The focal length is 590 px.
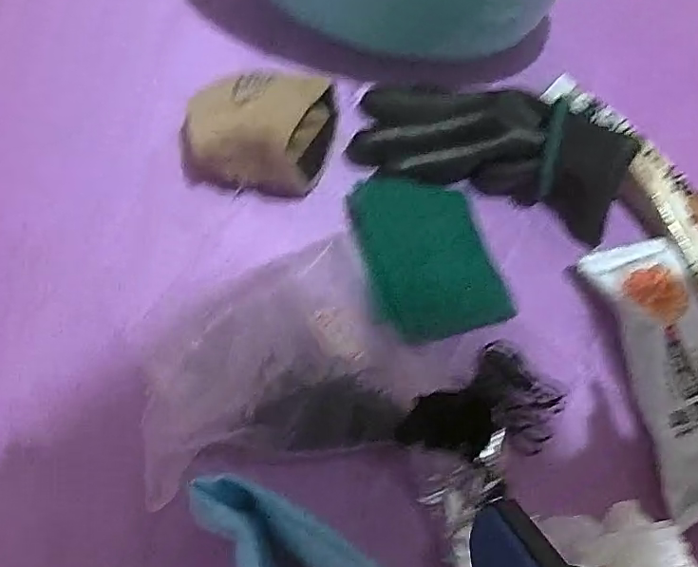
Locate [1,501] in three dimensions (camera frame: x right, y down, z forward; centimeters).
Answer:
(-13.4, 8.6, 18.7)

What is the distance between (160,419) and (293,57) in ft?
0.742

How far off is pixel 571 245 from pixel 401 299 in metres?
0.111

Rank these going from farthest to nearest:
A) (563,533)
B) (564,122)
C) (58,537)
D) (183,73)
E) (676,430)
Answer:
1. (183,73)
2. (564,122)
3. (676,430)
4. (563,533)
5. (58,537)

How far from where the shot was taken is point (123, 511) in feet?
0.648

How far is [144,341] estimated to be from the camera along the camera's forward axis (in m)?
0.232

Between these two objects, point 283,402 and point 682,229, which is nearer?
point 283,402

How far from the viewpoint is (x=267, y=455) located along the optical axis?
0.219 m

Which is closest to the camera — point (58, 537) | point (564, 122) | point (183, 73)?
point (58, 537)

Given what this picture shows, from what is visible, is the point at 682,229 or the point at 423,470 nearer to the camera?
the point at 423,470

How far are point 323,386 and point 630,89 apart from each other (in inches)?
12.55

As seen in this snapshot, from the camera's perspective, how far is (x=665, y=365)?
25.5cm

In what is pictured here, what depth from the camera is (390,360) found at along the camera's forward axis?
0.248 m

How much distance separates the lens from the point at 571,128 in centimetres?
28.2

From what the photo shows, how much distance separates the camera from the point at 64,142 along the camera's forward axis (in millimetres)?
275

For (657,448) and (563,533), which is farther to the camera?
(657,448)

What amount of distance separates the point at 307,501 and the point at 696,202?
27.2cm

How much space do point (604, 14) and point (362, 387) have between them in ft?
1.288

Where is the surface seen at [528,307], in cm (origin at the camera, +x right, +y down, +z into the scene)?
(8.8, 1.0, 27.4)

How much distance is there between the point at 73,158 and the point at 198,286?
0.102 metres

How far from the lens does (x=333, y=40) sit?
1.138 ft

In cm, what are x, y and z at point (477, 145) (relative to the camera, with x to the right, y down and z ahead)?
(6.6, -6.9, 28.6)

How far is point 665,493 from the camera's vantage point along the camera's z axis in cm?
23.3
